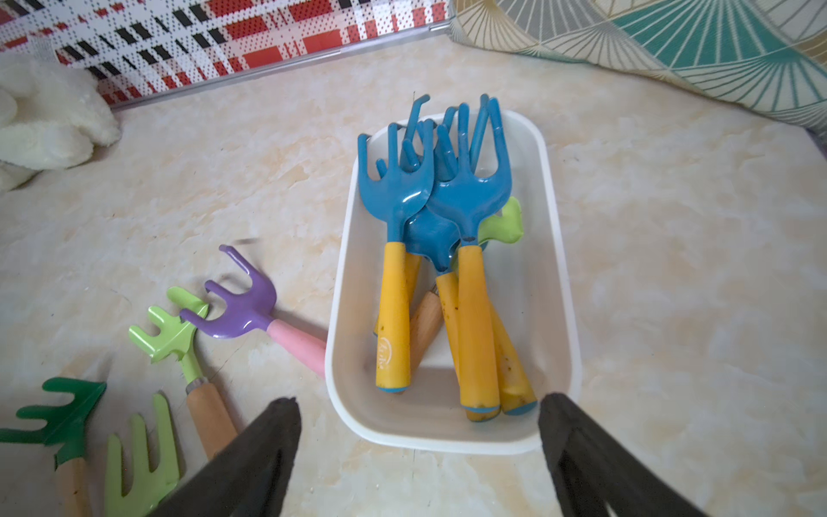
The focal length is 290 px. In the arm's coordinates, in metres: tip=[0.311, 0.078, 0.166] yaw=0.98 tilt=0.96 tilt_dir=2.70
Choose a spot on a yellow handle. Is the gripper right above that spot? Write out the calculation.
Yellow handle: at (394, 324)
Where the gripper would land: (453, 418)
Error right in the picture ≈ -0.036 m
Error up in the picture ≈ 0.056 m
Picture right, in the arm's axes = (cos(yaw), sin(yaw)) = (cos(0.98), sin(0.98)) = (0.557, 0.830)
Picture up, in the arm's axes = (-sin(yaw), cos(yaw)) = (-0.830, 0.557)
Move = error right * picture right + error up * picture up = -0.036 * (0.557, 0.830) + 0.056 * (-0.830, 0.557) = (-0.067, 0.001) m
New position = tip + move = (0.311, 0.078) + (-0.067, 0.001) = (0.244, 0.079) m
Length of the move = sqrt((-0.067)^2 + 0.001^2) = 0.067 m
Lined up (within 0.02 m)? 0.067 >= 0.02, so no
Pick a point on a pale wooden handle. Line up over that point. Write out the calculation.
Pale wooden handle: at (208, 410)
Where the gripper would land: (453, 418)
Error right in the picture ≈ -0.214 m
Error up in the picture ≈ 0.003 m
Picture right, in the arm's axes = (cos(yaw), sin(yaw)) = (cos(0.98), sin(0.98)) = (0.557, 0.830)
Picture up, in the arm's axes = (-sin(yaw), cos(yaw)) = (-0.830, 0.557)
Move = error right * picture right + error up * picture up = -0.214 * (0.557, 0.830) + 0.003 * (-0.830, 0.557) = (-0.122, -0.176) m
New position = tip + move = (0.311, 0.078) + (-0.122, -0.176) = (0.189, -0.098) m
Length of the move = sqrt((-0.122)^2 + (-0.176)^2) = 0.214 m
Already lined up (within 0.02 m)? 0.214 >= 0.02, so no
